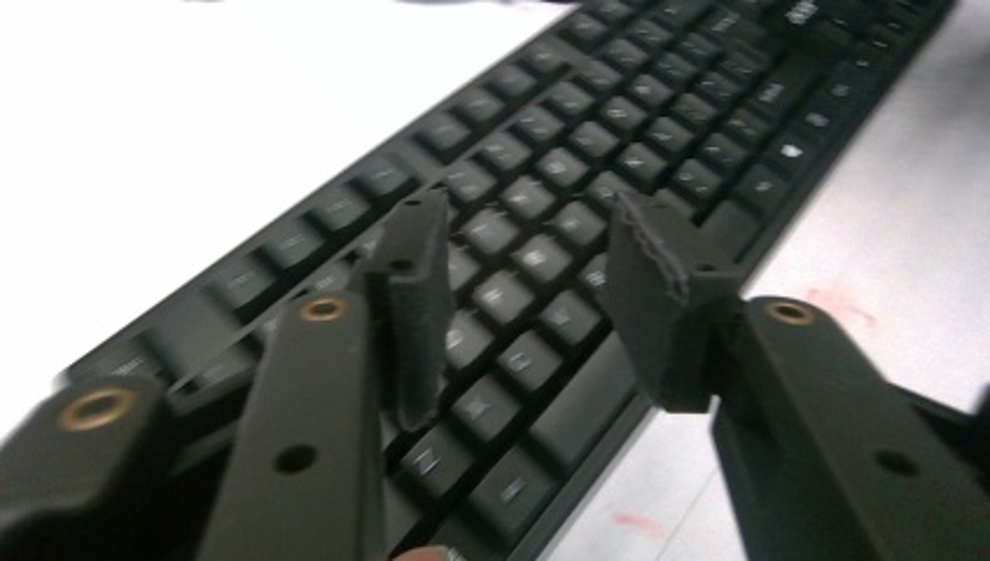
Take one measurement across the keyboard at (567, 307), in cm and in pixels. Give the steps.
Actual size ≈ 12.7 cm
Endpoints: (429, 112), (643, 414)
Size in the image = √((643 - 429)² + (414 - 112)²) = 370 px
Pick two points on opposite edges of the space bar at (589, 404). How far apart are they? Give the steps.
Actual size ≈ 1.5 cm
Endpoints: (568, 386), (609, 421)
Size in the image = √((609 - 568)² + (421 - 386)²) = 54 px
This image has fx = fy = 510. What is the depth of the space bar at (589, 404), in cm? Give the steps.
Distance from the camera = focal length × actual size / size in the image = 510 × 1.5 / 54 = 14.2 cm
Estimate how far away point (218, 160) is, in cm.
19.7
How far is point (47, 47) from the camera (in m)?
0.217
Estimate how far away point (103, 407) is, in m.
0.060
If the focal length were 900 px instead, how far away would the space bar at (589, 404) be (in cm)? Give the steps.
Distance from the camera = focal length × actual size / size in the image = 900 × 1.5 / 54 = 25.0 cm
